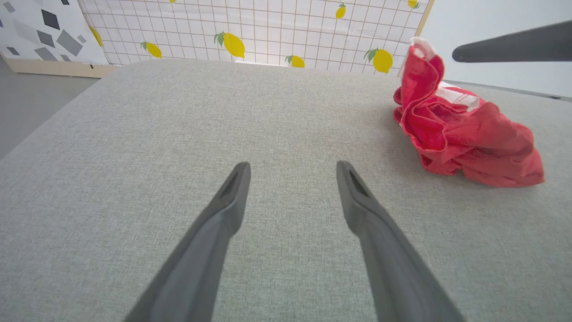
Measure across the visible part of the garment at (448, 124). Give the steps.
Real size ≈ 16.1 cm
Edge pixels: (401, 84), (520, 186)
Size in pixels = sqrt((520 - 401)^2 + (186 - 84)^2) = 157 px
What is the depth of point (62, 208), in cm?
18.2
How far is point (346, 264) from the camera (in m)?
0.164
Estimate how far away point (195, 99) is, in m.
0.299
